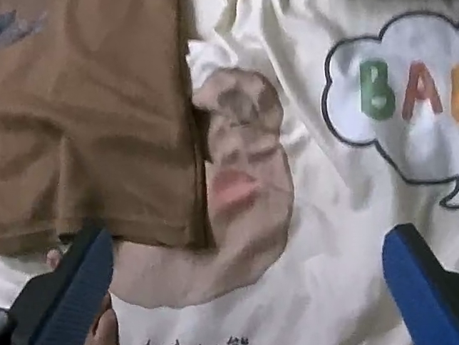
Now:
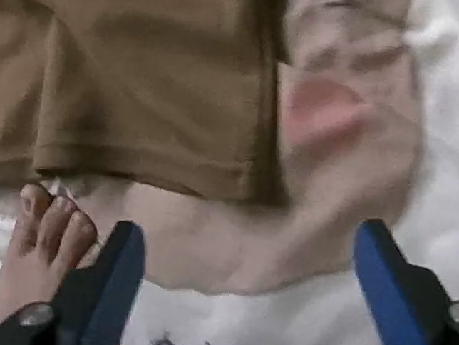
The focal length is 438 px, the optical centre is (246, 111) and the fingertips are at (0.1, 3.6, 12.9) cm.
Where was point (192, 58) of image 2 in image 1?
[154, 161]
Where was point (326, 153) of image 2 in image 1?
[236, 213]
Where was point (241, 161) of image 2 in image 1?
[185, 220]
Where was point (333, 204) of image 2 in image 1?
[243, 243]
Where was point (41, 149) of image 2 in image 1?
[62, 222]
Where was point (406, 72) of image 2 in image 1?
[281, 161]
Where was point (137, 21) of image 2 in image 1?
[120, 140]
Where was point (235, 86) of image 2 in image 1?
[180, 176]
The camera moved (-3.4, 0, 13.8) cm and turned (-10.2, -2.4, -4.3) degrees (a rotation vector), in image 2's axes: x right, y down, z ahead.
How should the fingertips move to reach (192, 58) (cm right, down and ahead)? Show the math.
Same point in image 1: (154, 161)
Lens distortion: too large to triangulate
Depth ≈ 21.2 cm
Right of the camera = (x − centre x) × depth ÷ focal length = (192 − 246) × 21.2 ÷ 438 = -2.6 cm
Down from the camera = (y − centre y) × depth ÷ focal length = (58 − 111) × 21.2 ÷ 438 = -2.6 cm
Offset = (right, down, depth) − fingertips = (-2.6, -2.6, 21.2) − (0.1, 3.6, 12.9) = (-2.7, -6.2, 8.3) cm
Between the fingers? no
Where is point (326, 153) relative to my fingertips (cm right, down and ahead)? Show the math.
Same point in image 1: (236, 213)
Lens distortion: small
Corrected for the turn = (236, 213) rotated by (10.2, 2.4, 4.3) degrees = (250, 133)
Parallax in x = 250 − 326 = -76 px
Pixels from centre = 250 − 246 = 4 px
Depth = (focal length × move right − pixels from centre × move ahead) ÷ parallax = (438 × (-3.4) − 4 × 13.8) ÷ (-76) = (-1489.2 − 55.2) ÷ (-76) = -1544.4 ÷ (-76) = 20.3 cm
Right of the camera = (x − centre x) × depth ÷ focal length = (326 − 246) × 20.3 ÷ 438 = 3.7 cm
Down from the camera = (y − centre y) × depth ÷ focal length = (153 − 111) × 20.3 ÷ 438 = 1.9 cm
Offset = (right, down, depth) − fingertips = (3.7, 1.9, 20.3) − (0.1, 3.6, 12.9) = (3.6, -1.7, 7.4) cm
Between the fingers? no
